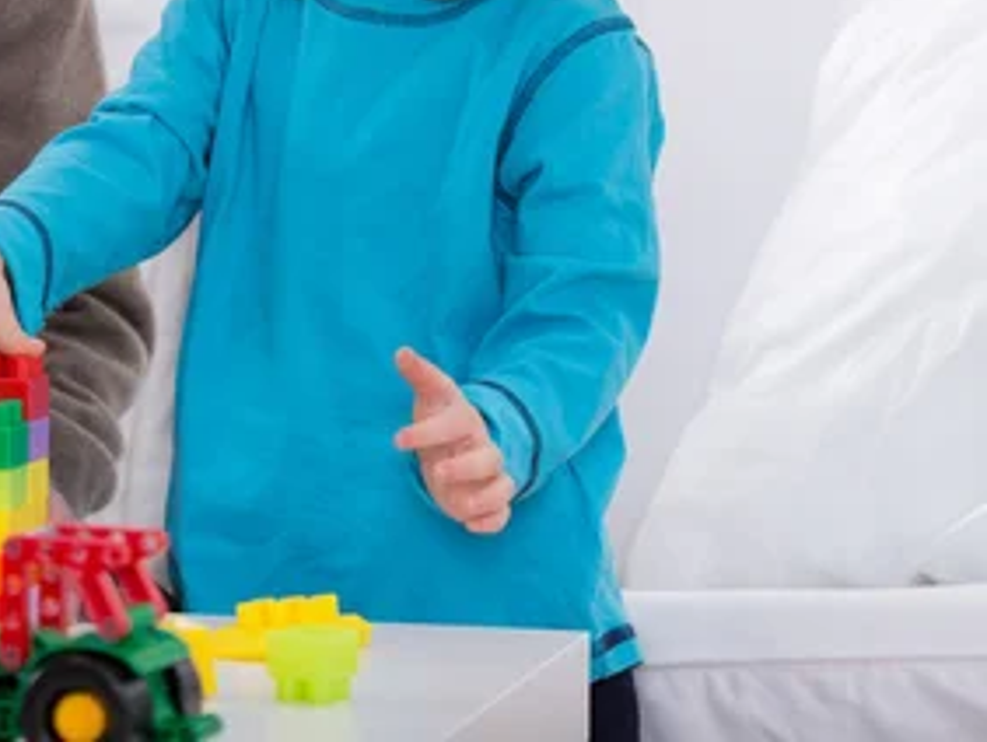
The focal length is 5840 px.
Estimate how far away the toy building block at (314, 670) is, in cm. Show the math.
Endpoints: (265, 664), (360, 664)
Physical span ~ 3.8 cm
Span in pixels = 360 - 265 = 95 px
Distance from the camera = focal length * physical span / span in pixels = 5840 * 3.8 / 95 = 233.6 cm
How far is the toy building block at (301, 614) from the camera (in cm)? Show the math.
Endpoints: (214, 645), (368, 622)
Physical span ~ 6.4 cm
Span in pixels = sqrt((368 - 214)**2 + (645 - 622)**2) = 156 px
Distance from the camera = focal length * physical span / span in pixels = 5840 * 6.4 / 156 = 239.6 cm
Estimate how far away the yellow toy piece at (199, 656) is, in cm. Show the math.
Endpoints: (171, 616), (213, 696)
Physical span ~ 3.7 cm
Span in pixels = sqrt((213 - 171)**2 + (696 - 616)**2) = 90 px
Distance from the camera = focal length * physical span / span in pixels = 5840 * 3.7 / 90 = 240.1 cm
